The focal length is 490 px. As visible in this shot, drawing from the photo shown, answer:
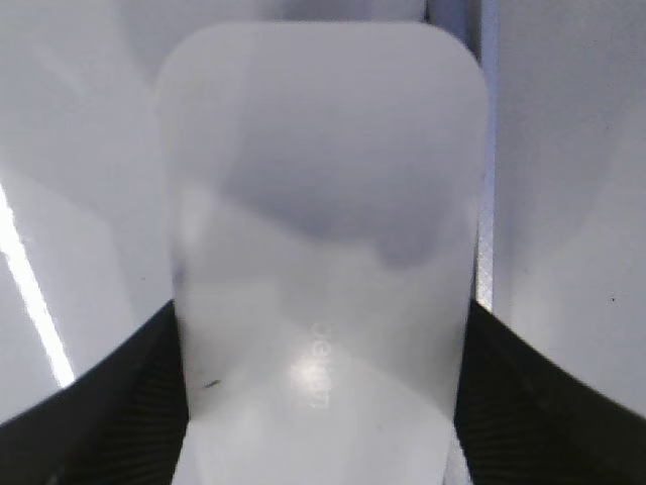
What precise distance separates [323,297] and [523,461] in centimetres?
4.4

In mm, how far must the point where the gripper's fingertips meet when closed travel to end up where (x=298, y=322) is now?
20

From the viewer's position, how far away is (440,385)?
0.354 ft

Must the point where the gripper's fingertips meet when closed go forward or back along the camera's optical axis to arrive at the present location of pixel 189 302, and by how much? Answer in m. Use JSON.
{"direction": "back", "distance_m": 0.020}

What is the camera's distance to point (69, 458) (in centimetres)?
6.1

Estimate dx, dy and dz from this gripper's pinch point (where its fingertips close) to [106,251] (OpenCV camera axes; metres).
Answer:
(-0.067, -0.017, 0.033)

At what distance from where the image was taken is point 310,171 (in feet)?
0.304

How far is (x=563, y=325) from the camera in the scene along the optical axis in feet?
0.583

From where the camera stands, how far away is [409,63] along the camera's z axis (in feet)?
0.285

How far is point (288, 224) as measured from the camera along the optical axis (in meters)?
0.096

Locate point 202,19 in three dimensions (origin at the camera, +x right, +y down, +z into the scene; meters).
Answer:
(-0.032, -0.053, 0.129)

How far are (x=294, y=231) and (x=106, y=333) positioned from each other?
0.337 ft

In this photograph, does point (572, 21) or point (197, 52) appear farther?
point (572, 21)

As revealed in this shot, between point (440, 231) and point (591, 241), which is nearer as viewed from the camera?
point (440, 231)

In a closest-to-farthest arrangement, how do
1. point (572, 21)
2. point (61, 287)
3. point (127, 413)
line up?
point (127, 413)
point (572, 21)
point (61, 287)

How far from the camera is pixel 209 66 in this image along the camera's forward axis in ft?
0.285

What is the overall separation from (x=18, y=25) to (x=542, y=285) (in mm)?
175

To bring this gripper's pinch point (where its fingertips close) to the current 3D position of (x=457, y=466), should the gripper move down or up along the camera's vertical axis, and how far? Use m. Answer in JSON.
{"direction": "down", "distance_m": 0.066}

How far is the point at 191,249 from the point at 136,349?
0.021m

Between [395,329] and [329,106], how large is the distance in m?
0.047

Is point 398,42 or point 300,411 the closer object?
point 398,42

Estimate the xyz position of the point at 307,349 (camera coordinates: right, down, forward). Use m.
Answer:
(-0.004, 0.026, 0.104)

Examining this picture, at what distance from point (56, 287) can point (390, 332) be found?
11.3cm

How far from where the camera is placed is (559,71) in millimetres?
142

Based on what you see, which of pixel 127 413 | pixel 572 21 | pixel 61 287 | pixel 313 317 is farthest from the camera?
pixel 61 287

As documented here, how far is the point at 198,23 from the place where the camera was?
0.130 meters

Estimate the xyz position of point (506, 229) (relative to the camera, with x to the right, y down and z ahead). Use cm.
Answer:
(5.9, 0.2, 16.2)
